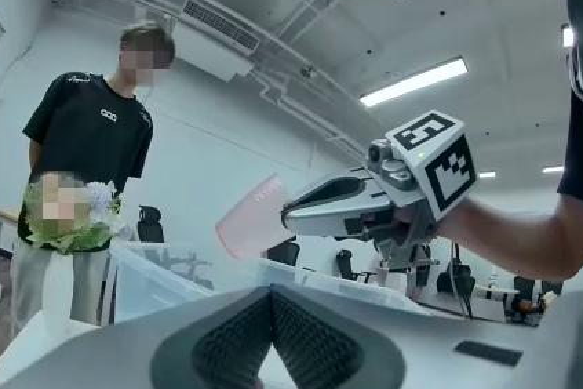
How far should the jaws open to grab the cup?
Best guess: 8.2 cm.
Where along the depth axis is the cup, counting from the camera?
The depth is 22.9 cm.
